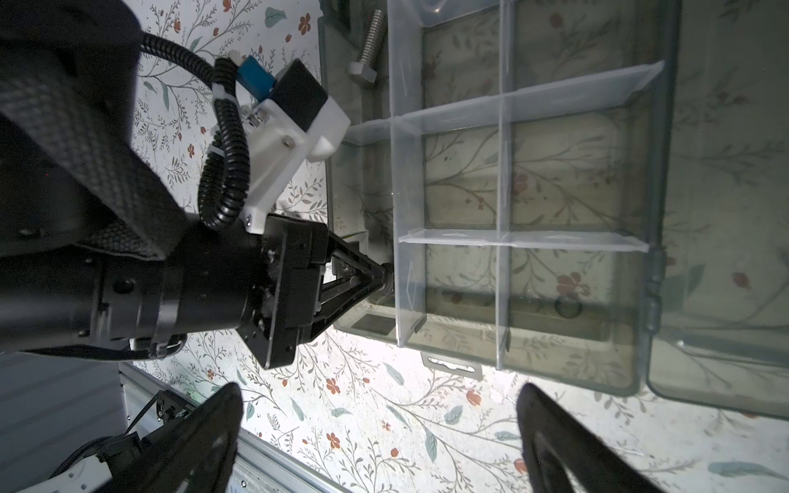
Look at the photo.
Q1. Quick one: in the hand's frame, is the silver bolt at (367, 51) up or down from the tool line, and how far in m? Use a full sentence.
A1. In the end effector's frame, the silver bolt at (367, 51)'s up/down displacement from the approach line is 0.115 metres up.

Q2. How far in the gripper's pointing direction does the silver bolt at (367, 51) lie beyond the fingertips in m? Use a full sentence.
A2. The fingertips would draw level with the silver bolt at (367, 51) after a forward move of 0.206 metres.

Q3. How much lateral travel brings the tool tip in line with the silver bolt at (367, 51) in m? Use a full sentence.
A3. With respect to the gripper tips, the lateral displacement of the silver bolt at (367, 51) is 0.008 metres left.

